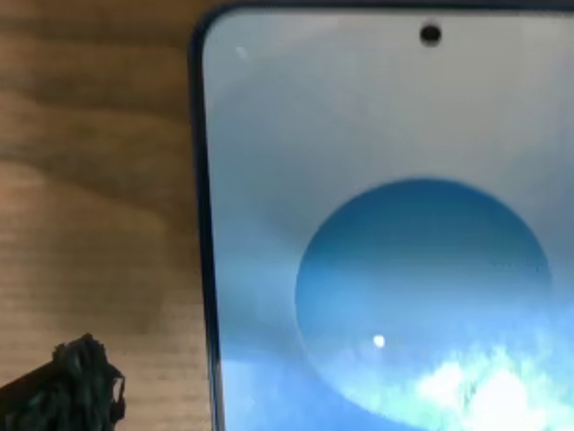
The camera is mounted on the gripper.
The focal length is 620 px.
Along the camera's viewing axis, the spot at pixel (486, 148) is 0.094 m out.
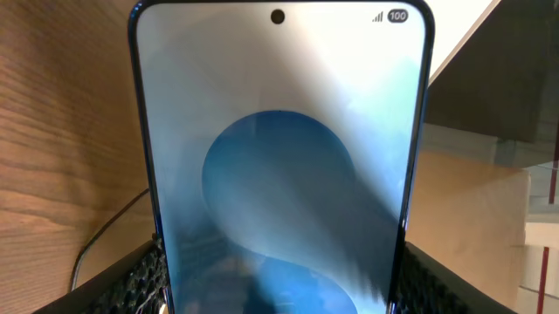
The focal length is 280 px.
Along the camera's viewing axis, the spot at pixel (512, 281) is 0.709 m out.
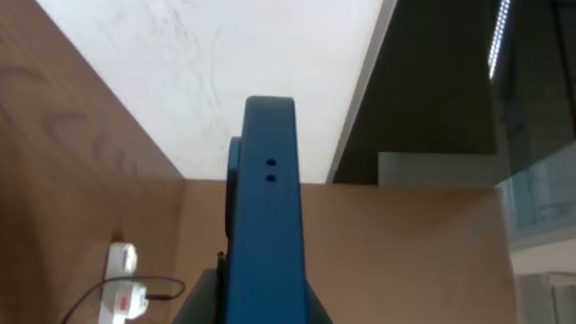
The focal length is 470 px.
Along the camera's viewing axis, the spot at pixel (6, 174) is 0.432 m out.
